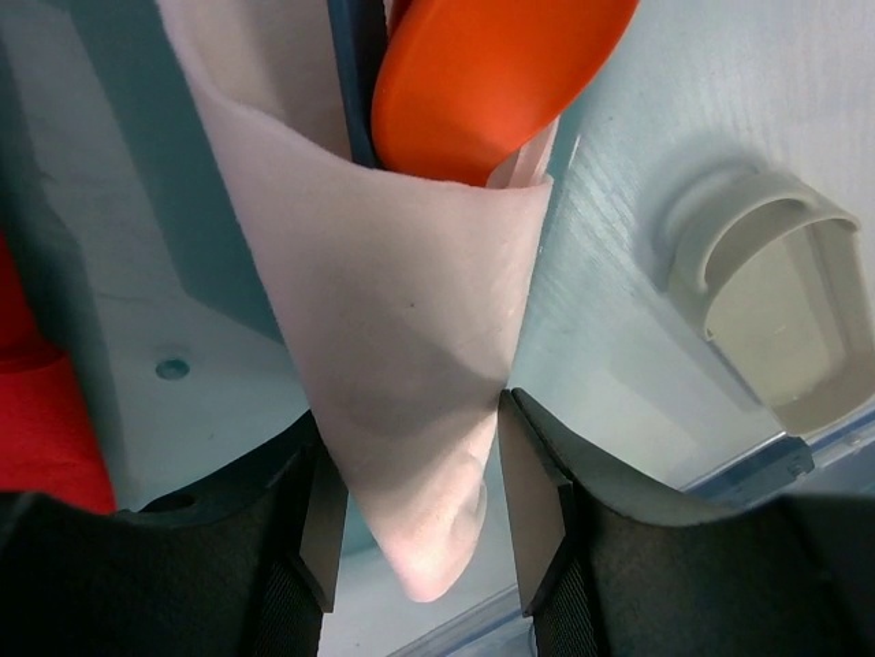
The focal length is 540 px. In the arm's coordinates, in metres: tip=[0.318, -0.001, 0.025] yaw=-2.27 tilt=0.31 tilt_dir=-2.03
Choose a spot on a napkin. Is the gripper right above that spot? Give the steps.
Napkin: at (397, 277)
Going straight down, the gripper lands at: (426, 397)
Offset right in the picture ≈ -0.012 m
Offset up in the picture ≈ 0.062 m
Picture right, in the arm's axes = (cos(yaw), sin(yaw)) = (cos(-2.27), sin(-2.27)) = (-0.644, -0.765)
Picture up, in the arm's axes = (-sin(yaw), cos(yaw)) = (0.765, -0.644)
Move = offset right × picture right + offset up × picture up = -0.012 × (-0.644, -0.765) + 0.062 × (0.765, -0.644) = (0.055, -0.031) m
New position = tip + move = (0.318, -0.001) + (0.055, -0.031) = (0.373, -0.032) m
Distance to move = √(0.055² + (-0.031)²) = 0.063 m
Lined up (within 0.02 m)? 0.063 ≥ 0.02, so no
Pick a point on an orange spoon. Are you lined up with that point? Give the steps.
Orange spoon: at (479, 74)
Going straight down, the gripper lands at: (426, 397)
Offset right in the picture ≈ 0.003 m
Offset up in the picture ≈ 0.091 m
Picture right, in the arm's axes = (cos(yaw), sin(yaw)) = (cos(-2.27), sin(-2.27)) = (-0.644, -0.765)
Picture up, in the arm's axes = (-sin(yaw), cos(yaw)) = (0.765, -0.644)
Move = offset right × picture right + offset up × picture up = 0.003 × (-0.644, -0.765) + 0.091 × (0.765, -0.644) = (0.068, -0.061) m
New position = tip + move = (0.318, -0.001) + (0.068, -0.061) = (0.386, -0.062) m
Distance to move = √(0.068² + (-0.061)²) = 0.091 m
Lined up (within 0.02 m)? 0.091 ≥ 0.02, so no
